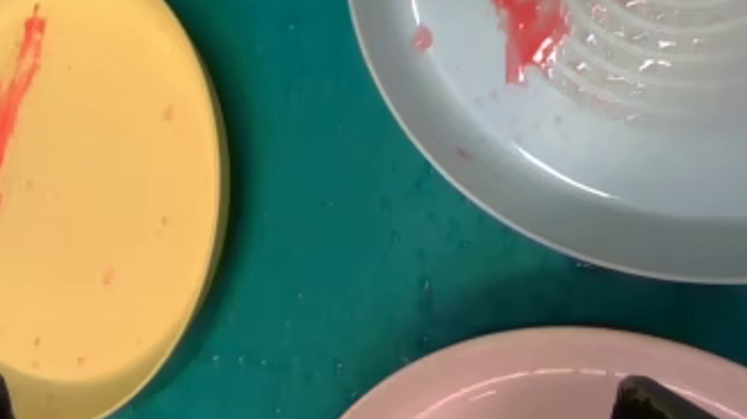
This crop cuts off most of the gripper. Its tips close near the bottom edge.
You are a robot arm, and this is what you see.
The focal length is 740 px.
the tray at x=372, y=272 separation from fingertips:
143 millimeters.
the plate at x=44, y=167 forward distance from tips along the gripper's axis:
194 millimeters.
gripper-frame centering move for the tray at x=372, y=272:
Right 20 millimeters, down 64 millimeters.
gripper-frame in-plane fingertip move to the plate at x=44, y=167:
Left 107 millimeters, down 60 millimeters.
